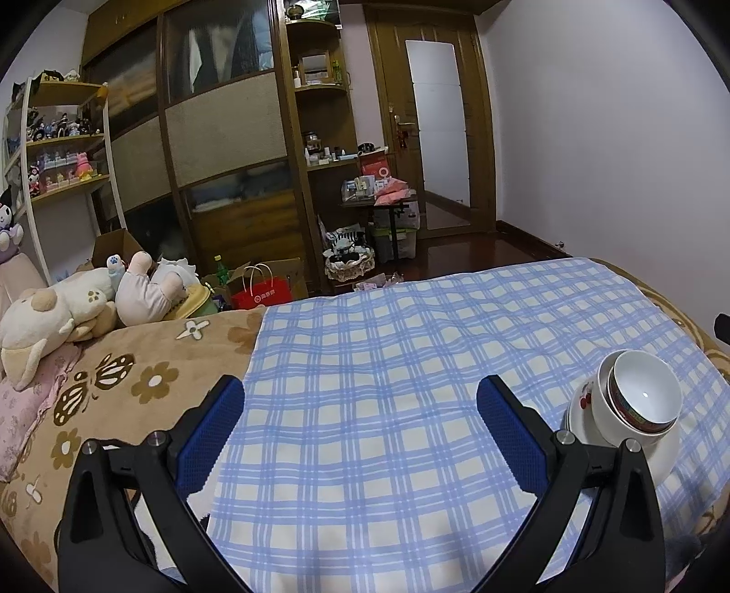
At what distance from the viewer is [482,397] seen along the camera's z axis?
99 millimetres

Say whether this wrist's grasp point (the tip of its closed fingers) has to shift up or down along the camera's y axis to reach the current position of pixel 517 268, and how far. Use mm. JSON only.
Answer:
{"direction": "up", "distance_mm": 103}

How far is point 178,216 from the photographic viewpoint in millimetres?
1284

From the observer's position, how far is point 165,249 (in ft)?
4.768

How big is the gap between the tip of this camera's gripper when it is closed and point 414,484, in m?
0.203

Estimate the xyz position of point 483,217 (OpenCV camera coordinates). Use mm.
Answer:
(1030, -673, 2157)

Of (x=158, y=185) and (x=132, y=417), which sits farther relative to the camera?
(x=158, y=185)

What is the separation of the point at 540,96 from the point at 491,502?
2.090 meters

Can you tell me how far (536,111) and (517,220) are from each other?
90.6 centimetres

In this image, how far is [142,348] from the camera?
0.519 m

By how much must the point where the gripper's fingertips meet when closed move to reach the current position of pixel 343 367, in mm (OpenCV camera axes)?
(-27, 72, 291)

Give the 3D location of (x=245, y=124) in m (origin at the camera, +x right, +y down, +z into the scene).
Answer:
(-0.581, -0.866, 1.132)

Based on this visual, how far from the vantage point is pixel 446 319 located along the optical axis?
1.547 feet

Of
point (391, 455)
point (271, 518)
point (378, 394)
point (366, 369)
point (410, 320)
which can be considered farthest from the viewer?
point (410, 320)

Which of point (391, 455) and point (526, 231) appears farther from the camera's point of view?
point (526, 231)

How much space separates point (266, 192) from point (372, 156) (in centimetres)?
74.5

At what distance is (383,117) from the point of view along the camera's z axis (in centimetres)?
169.9

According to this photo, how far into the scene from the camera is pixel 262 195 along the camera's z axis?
1.384 m

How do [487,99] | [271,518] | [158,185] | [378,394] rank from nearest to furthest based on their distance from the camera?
[271,518]
[378,394]
[158,185]
[487,99]

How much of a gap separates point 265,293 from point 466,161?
1841 millimetres

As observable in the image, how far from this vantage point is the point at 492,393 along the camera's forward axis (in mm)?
91

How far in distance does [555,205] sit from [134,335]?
7.245ft

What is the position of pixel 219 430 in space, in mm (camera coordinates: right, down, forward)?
(-48, 45, 79)

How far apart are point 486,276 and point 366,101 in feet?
5.605

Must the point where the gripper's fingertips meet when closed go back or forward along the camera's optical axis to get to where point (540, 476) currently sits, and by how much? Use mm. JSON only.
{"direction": "back", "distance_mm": 77}

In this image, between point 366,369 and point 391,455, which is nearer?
point 391,455

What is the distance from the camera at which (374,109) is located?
1662mm
